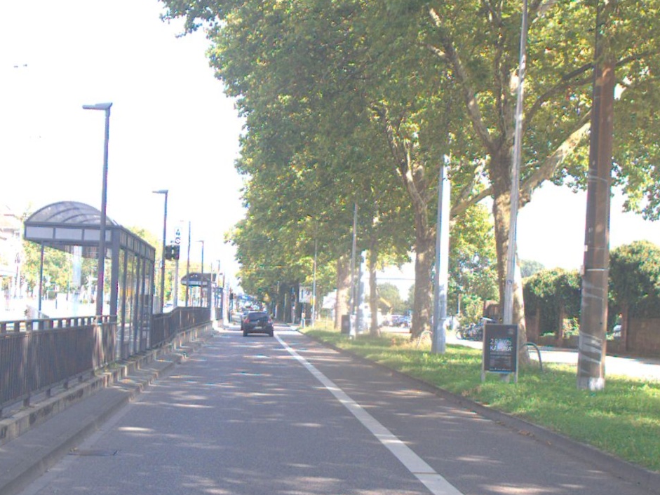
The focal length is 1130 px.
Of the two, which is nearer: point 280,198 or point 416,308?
point 416,308

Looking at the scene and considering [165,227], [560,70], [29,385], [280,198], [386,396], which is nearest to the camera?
[29,385]

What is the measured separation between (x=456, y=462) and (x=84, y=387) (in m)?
6.77

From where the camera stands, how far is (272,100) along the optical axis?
29184mm

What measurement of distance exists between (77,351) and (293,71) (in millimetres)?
14872

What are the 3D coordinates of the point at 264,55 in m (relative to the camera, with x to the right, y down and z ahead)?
(-1.75, -4.80, 30.00)

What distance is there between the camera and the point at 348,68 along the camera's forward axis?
33.3 m

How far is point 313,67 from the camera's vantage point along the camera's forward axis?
3140cm

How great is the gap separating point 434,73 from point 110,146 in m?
18.0

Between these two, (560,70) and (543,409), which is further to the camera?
(560,70)

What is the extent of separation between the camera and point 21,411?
1253cm

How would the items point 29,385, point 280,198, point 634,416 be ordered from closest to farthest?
point 29,385 → point 634,416 → point 280,198

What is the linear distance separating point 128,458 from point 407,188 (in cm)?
3318

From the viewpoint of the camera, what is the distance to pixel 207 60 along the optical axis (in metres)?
40.8

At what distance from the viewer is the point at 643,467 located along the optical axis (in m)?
10.9

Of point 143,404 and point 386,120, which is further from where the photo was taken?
point 386,120

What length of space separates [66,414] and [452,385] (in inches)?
360

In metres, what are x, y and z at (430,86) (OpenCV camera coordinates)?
(2.82, -4.36, 32.75)

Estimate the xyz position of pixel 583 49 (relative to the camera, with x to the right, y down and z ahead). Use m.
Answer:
(5.58, -4.17, 25.77)

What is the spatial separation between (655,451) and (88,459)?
5720 millimetres

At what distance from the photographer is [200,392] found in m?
21.0

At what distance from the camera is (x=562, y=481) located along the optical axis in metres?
10.6

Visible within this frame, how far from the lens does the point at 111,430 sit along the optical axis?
14.3 metres
